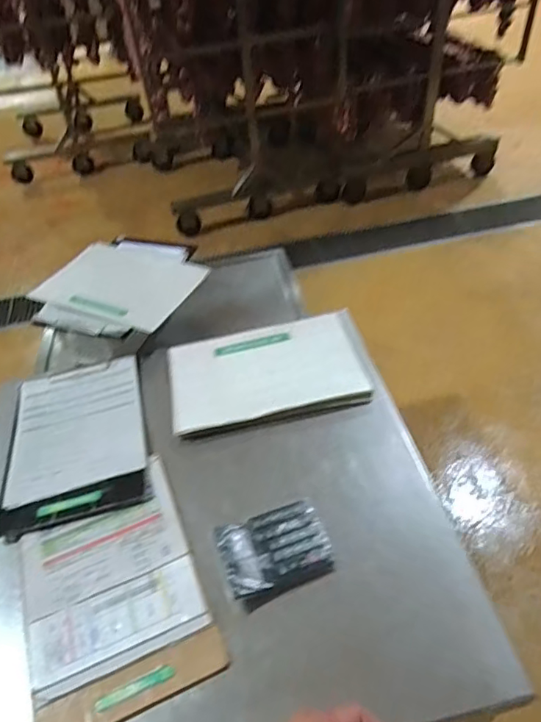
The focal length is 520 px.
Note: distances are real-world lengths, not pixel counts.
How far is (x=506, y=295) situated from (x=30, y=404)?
2199mm

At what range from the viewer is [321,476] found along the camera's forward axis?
0.79m

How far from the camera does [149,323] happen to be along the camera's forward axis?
42.49 inches

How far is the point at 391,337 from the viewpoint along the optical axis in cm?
234.6

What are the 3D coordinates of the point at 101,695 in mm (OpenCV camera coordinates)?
(-198, 392, 613)

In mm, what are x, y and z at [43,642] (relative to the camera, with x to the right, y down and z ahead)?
(-284, 351, 651)

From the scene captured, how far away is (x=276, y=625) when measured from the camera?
63.7 cm

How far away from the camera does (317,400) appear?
888 mm

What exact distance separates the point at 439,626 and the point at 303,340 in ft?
1.73

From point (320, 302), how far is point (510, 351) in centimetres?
86.2

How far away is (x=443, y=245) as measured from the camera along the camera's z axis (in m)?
2.68

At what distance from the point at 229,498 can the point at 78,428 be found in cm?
31.8

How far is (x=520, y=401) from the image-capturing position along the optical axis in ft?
6.45

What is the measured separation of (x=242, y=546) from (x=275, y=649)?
128mm

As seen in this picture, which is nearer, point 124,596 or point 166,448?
point 124,596

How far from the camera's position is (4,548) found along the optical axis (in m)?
0.76

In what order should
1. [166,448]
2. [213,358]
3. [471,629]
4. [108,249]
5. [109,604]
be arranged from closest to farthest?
[471,629], [109,604], [166,448], [213,358], [108,249]

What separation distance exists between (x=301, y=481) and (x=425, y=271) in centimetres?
204.9

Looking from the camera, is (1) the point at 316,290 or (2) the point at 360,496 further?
(1) the point at 316,290

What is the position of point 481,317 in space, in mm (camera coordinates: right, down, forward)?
(970, -202, 2403)

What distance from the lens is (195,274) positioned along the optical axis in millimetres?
1177

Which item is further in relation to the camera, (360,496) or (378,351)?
(378,351)

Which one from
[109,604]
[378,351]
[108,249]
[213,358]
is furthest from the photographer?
[378,351]
